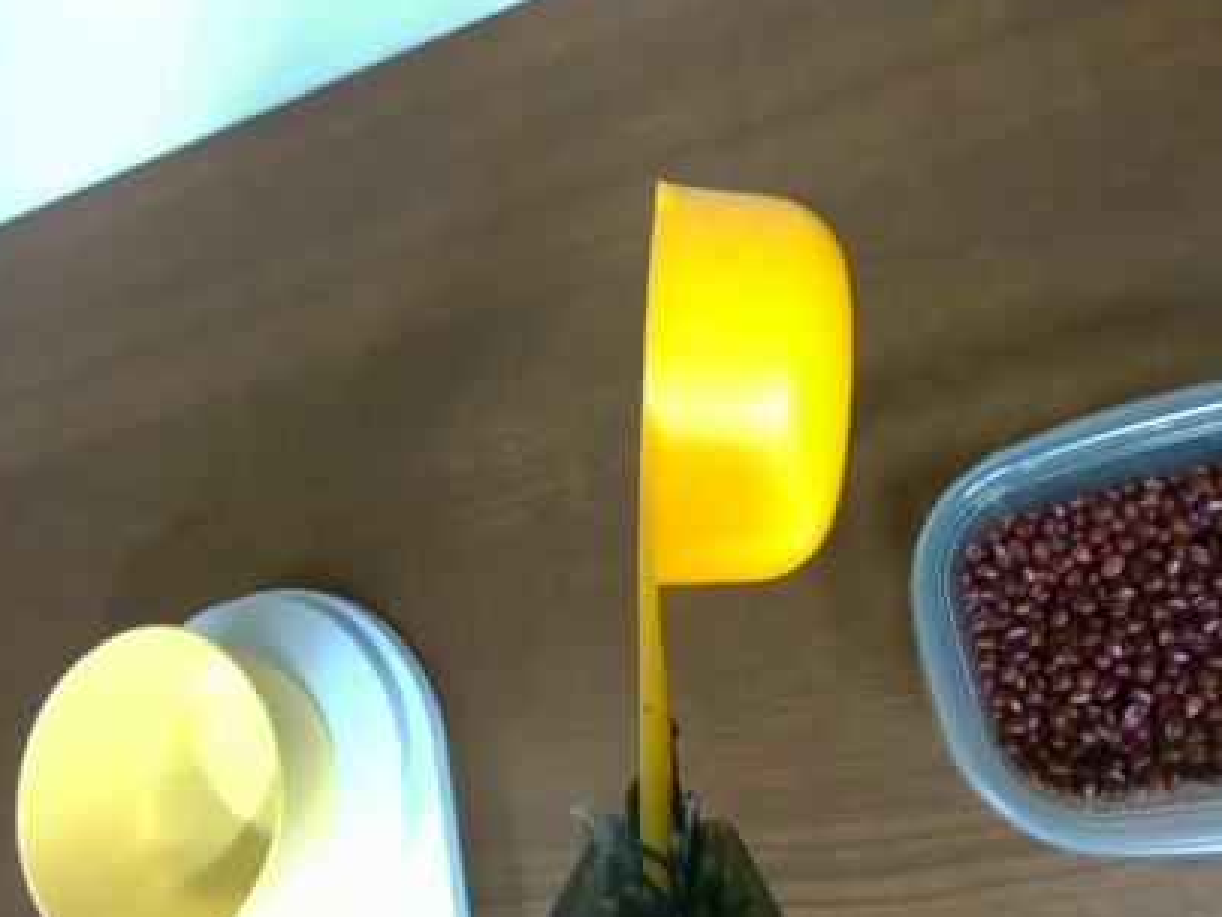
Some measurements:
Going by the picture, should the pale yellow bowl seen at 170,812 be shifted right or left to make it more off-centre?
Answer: left
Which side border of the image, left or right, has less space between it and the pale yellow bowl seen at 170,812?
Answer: left
